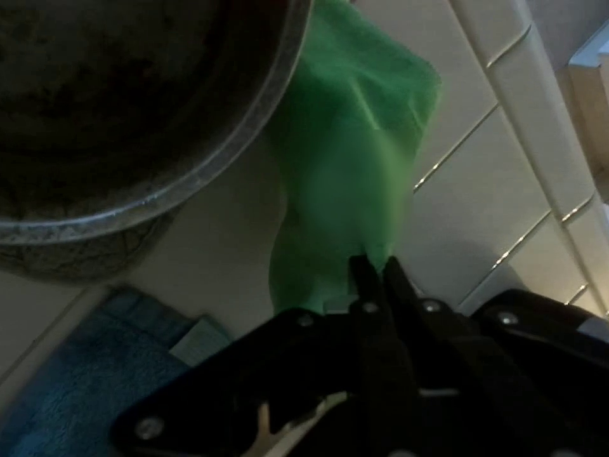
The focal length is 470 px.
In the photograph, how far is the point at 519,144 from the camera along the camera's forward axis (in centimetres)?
30.2

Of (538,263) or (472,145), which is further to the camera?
(538,263)

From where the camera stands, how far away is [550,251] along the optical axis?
0.365 meters

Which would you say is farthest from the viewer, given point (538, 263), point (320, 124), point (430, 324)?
point (538, 263)

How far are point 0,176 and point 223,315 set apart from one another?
13.7cm

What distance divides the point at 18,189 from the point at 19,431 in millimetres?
145

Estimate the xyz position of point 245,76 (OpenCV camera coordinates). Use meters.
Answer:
(-0.021, -0.055, 0.168)

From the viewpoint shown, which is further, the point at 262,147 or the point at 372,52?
the point at 262,147

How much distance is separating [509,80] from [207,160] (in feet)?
0.671

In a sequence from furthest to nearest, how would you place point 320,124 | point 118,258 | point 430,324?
1. point 118,258
2. point 320,124
3. point 430,324

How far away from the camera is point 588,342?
11.2 cm

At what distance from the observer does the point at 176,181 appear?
6.16 inches

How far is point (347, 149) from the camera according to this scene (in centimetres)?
15.9

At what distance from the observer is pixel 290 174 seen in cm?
17.4

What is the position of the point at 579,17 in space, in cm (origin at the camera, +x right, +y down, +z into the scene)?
(86.5, -66.5, 149.4)

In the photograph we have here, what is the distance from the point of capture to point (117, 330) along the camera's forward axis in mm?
234

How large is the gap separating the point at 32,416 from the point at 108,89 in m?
0.167

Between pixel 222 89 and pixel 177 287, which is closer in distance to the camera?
pixel 222 89

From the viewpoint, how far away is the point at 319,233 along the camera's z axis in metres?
0.171

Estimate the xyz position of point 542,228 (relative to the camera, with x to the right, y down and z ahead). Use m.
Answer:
(0.176, 0.000, 0.350)

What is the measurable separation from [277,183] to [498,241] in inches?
7.22

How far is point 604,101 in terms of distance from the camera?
5.220 feet

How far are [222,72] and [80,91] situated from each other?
0.056m
